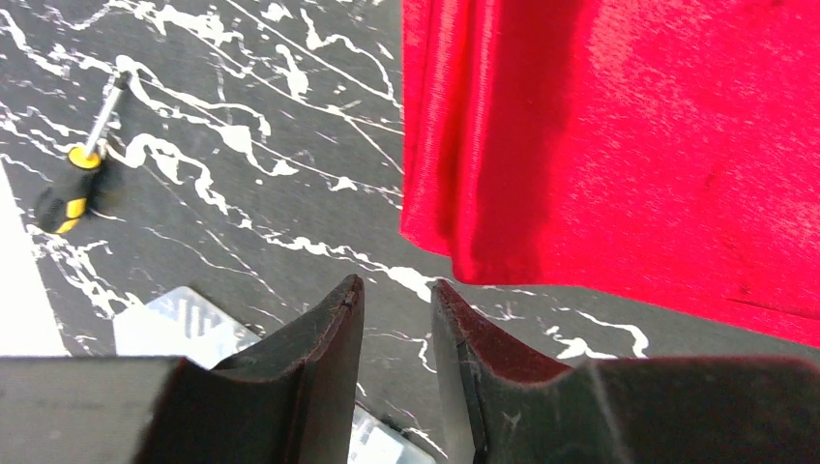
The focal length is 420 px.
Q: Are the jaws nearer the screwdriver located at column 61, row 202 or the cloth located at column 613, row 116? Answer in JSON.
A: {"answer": "cloth"}
